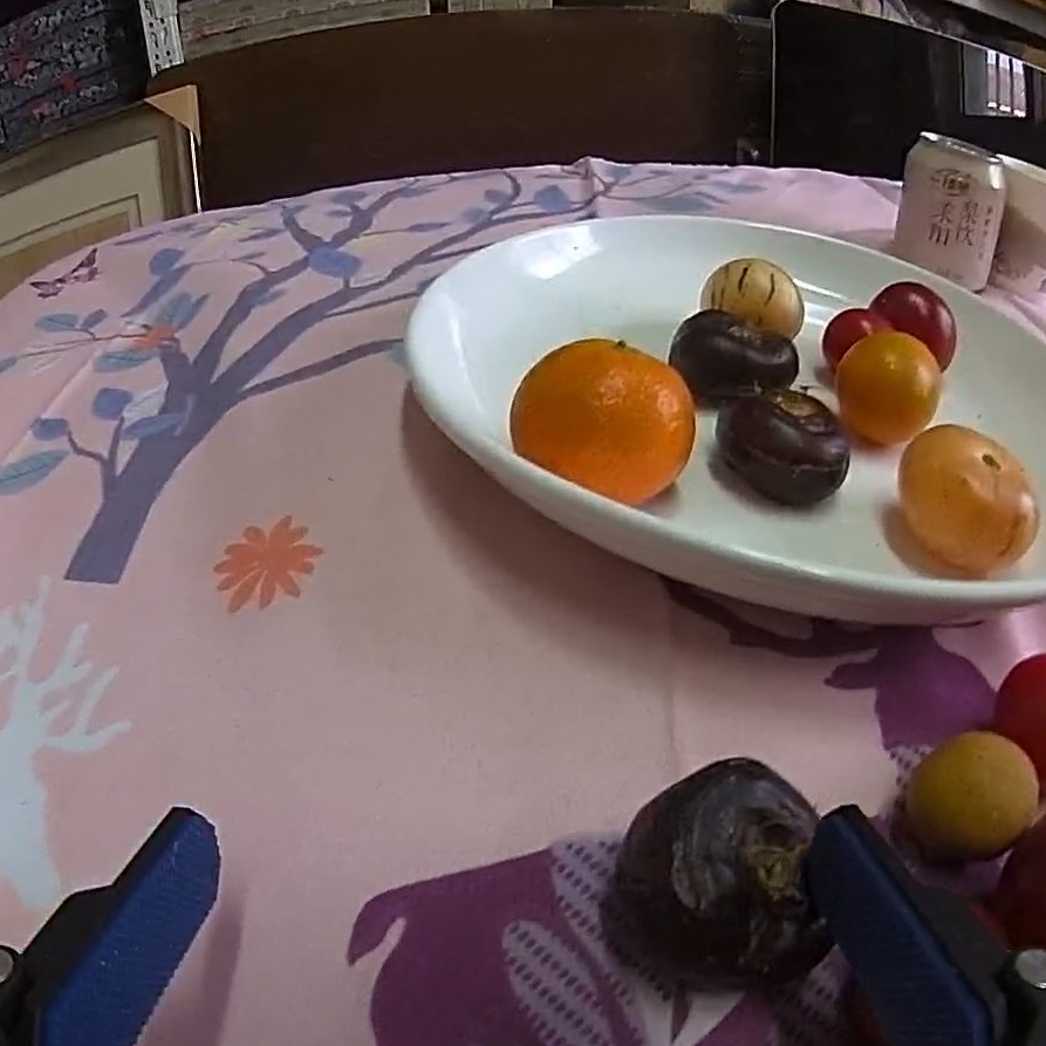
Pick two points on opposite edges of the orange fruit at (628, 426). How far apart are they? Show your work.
Actual size ≈ 4.5 cm
Endpoints: (523, 378), (690, 454)
Apparent size = √((690 − 523)² + (454 − 378)²) = 183 px
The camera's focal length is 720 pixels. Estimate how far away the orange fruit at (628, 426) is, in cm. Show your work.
Depth = focal length × actual size / apparent size = 720 × 4.5 / 183 = 17.7 cm
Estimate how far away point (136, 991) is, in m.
0.078
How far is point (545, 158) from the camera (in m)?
0.924
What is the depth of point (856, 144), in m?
1.984
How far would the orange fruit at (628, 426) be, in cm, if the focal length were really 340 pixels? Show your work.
Depth = focal length × actual size / apparent size = 340 × 4.5 / 183 = 8.4 cm
